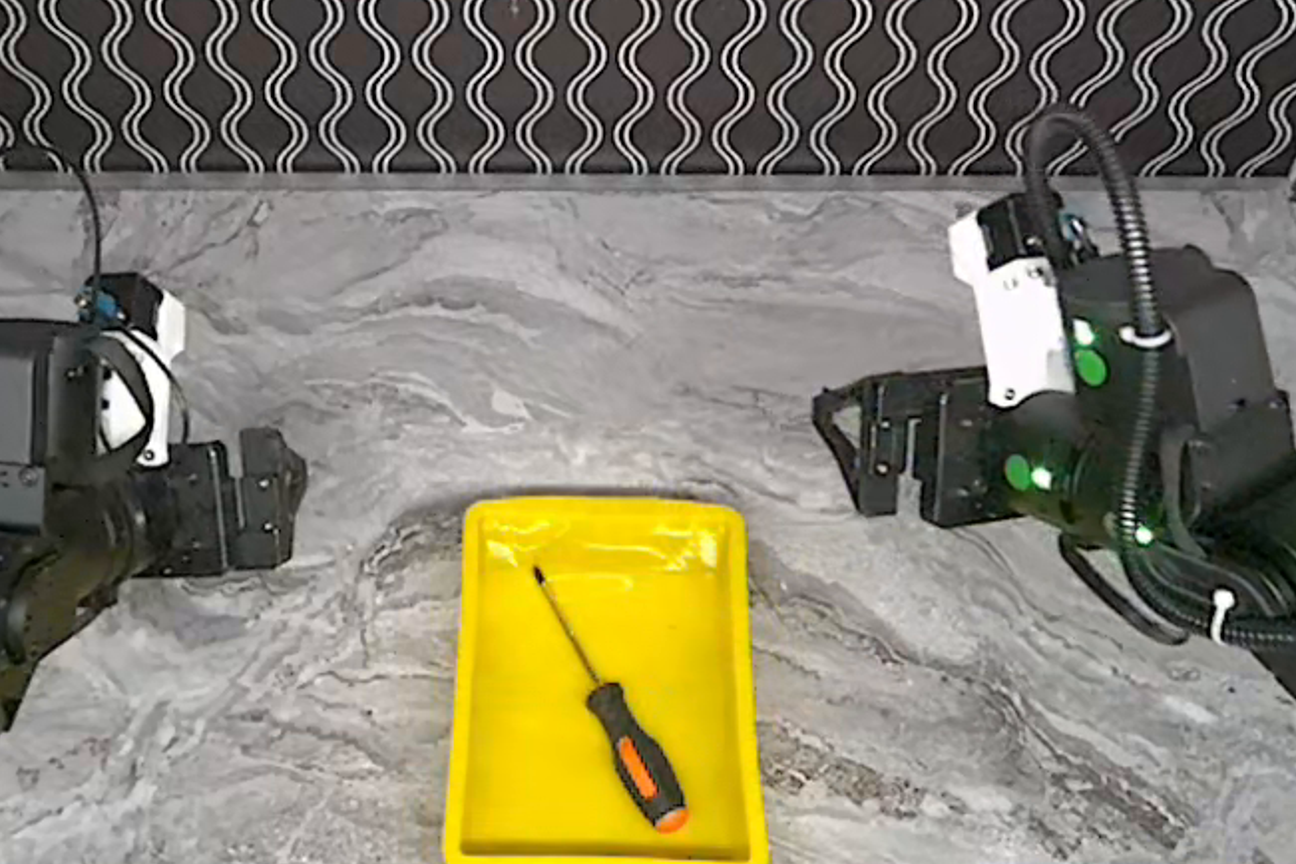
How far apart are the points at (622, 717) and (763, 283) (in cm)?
38.9
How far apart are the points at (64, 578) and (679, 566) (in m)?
0.506
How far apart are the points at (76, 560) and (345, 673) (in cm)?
38.9
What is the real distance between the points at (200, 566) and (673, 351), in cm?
51.0
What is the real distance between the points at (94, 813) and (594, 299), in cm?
51.4
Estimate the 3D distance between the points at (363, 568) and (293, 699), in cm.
10.1
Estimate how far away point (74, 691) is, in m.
0.951
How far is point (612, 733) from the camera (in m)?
0.910
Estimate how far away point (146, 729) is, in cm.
93.1
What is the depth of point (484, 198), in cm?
122.9
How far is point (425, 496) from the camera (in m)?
1.038
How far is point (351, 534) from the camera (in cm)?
102.2
